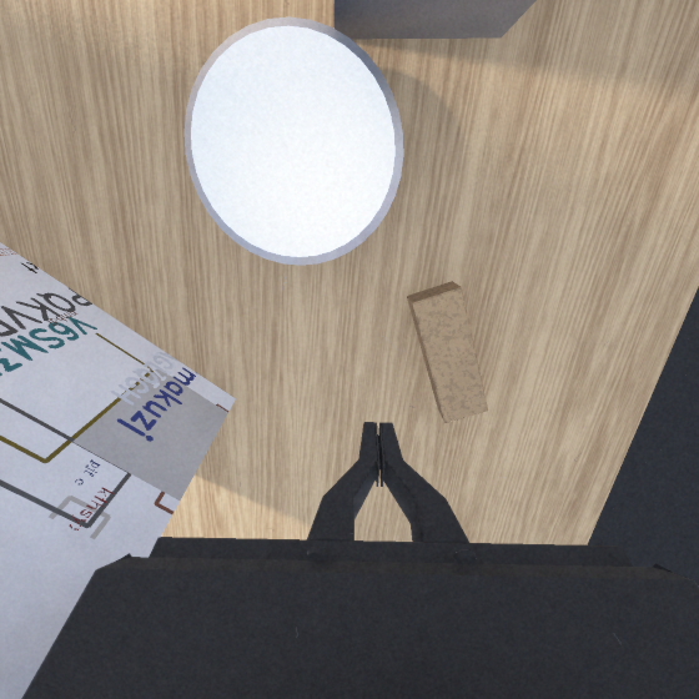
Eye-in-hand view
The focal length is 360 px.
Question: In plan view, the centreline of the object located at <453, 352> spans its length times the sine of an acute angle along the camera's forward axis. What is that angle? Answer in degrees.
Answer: 72

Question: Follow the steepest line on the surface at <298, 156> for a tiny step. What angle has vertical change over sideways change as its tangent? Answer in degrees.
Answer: 0

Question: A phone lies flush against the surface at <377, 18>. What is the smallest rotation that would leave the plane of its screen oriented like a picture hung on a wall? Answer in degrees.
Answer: 0

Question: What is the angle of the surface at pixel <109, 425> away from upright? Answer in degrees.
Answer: 0

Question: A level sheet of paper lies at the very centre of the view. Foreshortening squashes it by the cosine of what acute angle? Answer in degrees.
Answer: 21

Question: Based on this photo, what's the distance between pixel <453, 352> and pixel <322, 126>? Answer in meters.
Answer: 0.12

